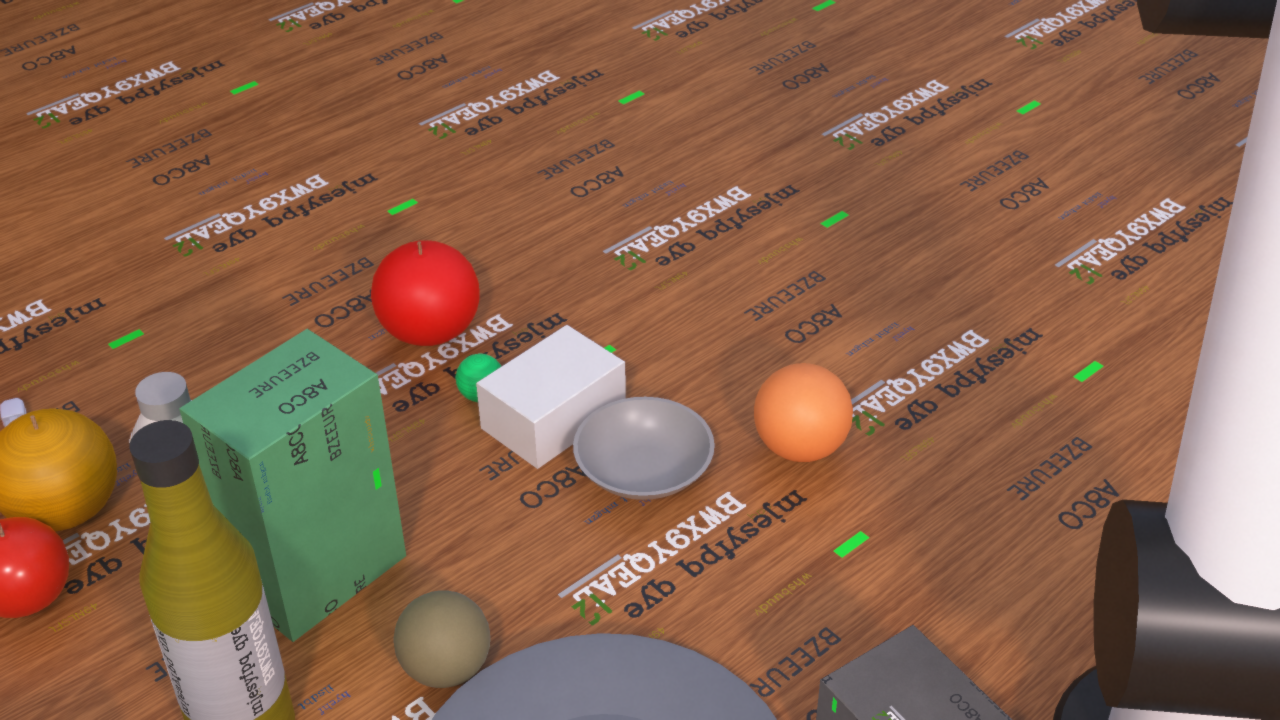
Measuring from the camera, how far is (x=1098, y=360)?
3.811 ft

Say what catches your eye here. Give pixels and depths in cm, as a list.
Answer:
- bowl (643, 447): 109.2 cm
- ball (803, 412): 104.1 cm

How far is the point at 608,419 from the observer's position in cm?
109.4

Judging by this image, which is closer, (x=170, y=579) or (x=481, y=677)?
(x=170, y=579)

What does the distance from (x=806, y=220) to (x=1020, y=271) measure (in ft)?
0.577

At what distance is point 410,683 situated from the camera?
0.948 m

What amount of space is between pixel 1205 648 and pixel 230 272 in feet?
2.631

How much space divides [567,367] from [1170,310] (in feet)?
1.532

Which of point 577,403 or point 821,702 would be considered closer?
point 821,702

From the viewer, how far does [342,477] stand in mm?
937

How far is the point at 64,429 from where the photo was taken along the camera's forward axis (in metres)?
1.011

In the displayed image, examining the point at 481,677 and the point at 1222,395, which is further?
the point at 481,677

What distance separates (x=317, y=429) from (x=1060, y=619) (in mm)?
465

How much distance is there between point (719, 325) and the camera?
3.922 ft

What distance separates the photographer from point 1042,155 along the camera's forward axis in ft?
4.469

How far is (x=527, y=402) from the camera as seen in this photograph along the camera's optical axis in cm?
106.8

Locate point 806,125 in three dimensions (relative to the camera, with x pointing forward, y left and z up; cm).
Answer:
(140.1, -14.7, 20.7)

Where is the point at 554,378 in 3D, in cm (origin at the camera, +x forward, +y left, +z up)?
(108.6, 5.8, -1.3)
